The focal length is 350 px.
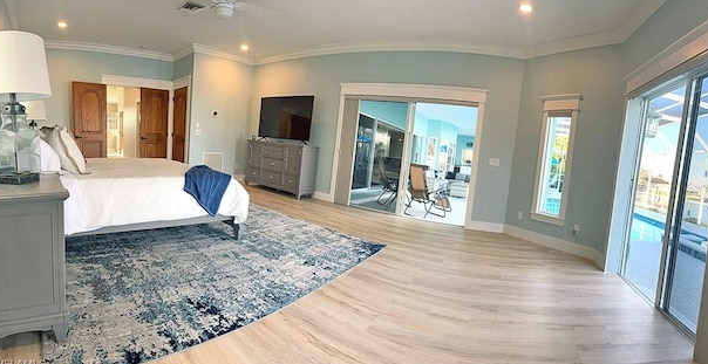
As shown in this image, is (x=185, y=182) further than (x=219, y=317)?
Yes

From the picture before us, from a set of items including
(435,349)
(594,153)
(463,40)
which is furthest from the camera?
(463,40)

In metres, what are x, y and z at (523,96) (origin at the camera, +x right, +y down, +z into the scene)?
(2.45, -1.24, 4.99)

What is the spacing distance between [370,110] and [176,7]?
328 centimetres

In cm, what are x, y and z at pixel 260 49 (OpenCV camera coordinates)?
(-179, -255, 673)

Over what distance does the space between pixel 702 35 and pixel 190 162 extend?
742 centimetres

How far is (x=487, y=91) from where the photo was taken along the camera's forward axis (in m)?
5.10

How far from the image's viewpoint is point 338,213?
546 cm

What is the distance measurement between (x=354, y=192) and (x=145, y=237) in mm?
3536

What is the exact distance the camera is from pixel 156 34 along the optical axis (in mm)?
6170

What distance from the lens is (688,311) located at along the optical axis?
2.51 m

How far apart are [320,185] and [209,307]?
4.41 meters

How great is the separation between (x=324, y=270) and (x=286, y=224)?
1.57 metres

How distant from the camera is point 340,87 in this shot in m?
6.23

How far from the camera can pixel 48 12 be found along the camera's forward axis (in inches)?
204

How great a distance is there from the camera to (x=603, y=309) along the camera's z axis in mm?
2713

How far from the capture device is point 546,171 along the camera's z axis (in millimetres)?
4740

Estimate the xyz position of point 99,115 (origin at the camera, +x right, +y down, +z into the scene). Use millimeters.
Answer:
(-5302, -1391, 7316)

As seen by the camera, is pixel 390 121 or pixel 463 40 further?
pixel 390 121

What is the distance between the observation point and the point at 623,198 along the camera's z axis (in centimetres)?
368

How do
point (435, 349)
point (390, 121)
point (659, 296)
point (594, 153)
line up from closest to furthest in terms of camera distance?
point (435, 349) → point (659, 296) → point (594, 153) → point (390, 121)

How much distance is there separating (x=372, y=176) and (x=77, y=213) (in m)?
4.57

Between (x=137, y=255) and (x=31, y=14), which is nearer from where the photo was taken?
(x=137, y=255)
